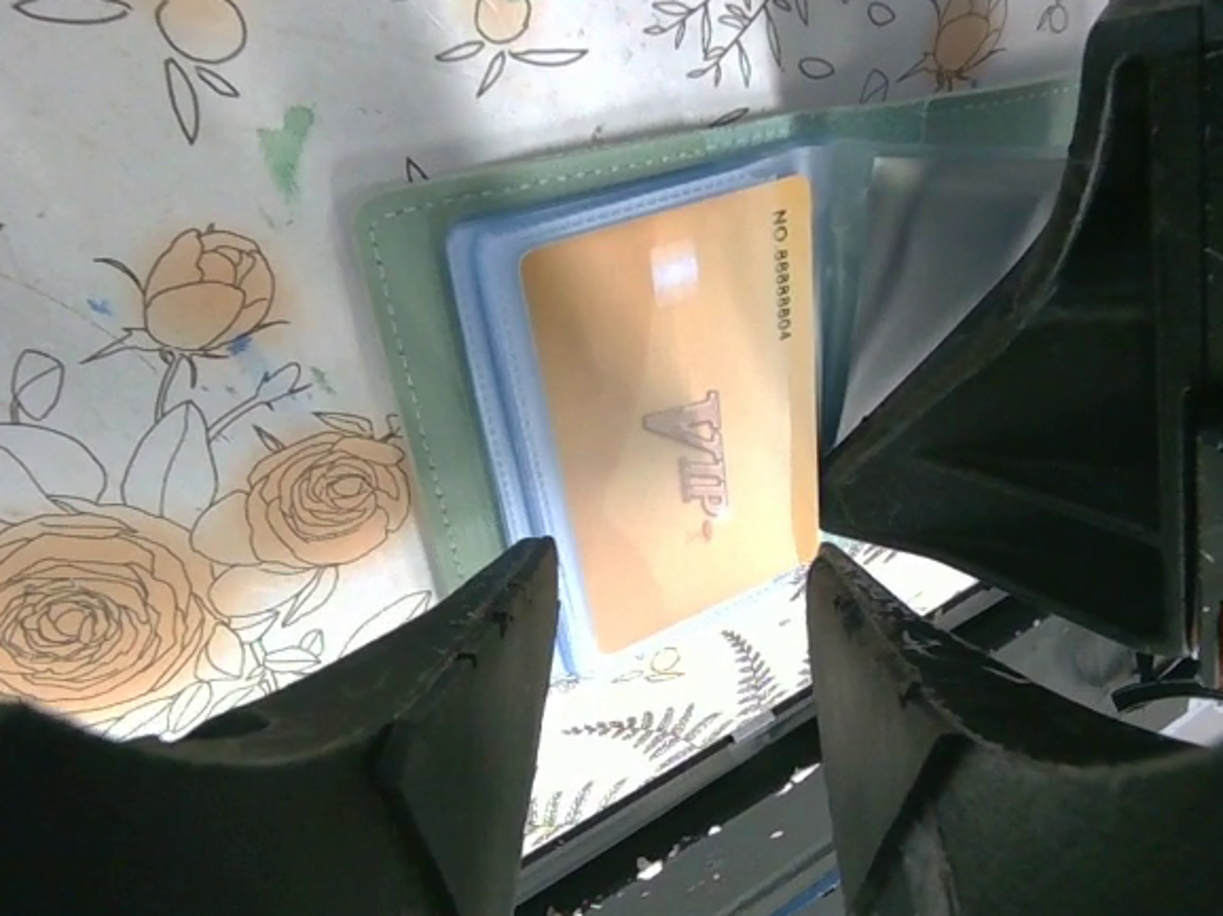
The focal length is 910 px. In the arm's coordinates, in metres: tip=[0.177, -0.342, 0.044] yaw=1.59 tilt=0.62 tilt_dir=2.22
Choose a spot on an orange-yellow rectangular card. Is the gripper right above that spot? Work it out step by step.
Orange-yellow rectangular card: at (669, 297)
Going straight down, the gripper lands at: (617, 496)
Error right in the picture ≈ 0.011 m
Error up in the picture ≈ 0.037 m
Picture right, in the arm's axes = (cos(yaw), sin(yaw)) = (cos(1.59), sin(1.59)) = (-0.019, 1.000)
Picture up, in the arm's axes = (-sin(yaw), cos(yaw)) = (-1.000, -0.019)
Move = error right * picture right + error up * picture up = 0.011 * (-0.019, 1.000) + 0.037 * (-1.000, -0.019) = (-0.037, 0.010) m
Goal = tip + move = (0.177, -0.342) + (-0.037, 0.010) = (0.140, -0.332) m
Distance to move = sqrt((-0.037)^2 + 0.010^2) = 0.038 m
Lined up (within 0.02 m)? 0.038 >= 0.02, so no
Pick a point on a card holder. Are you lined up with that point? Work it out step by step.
Card holder: at (868, 155)
Going straight down, the gripper lands at: (617, 496)
Error right in the picture ≈ 0.059 m
Error up in the picture ≈ 0.053 m
Picture right, in the arm's axes = (cos(yaw), sin(yaw)) = (cos(1.59), sin(1.59)) = (-0.019, 1.000)
Picture up, in the arm's axes = (-sin(yaw), cos(yaw)) = (-1.000, -0.019)
Move = error right * picture right + error up * picture up = 0.059 * (-0.019, 1.000) + 0.053 * (-1.000, -0.019) = (-0.054, 0.058) m
Goal = tip + move = (0.177, -0.342) + (-0.054, 0.058) = (0.123, -0.284) m
Distance to move = sqrt((-0.054)^2 + 0.058^2) = 0.079 m
Lined up (within 0.02 m)? 0.079 >= 0.02, so no
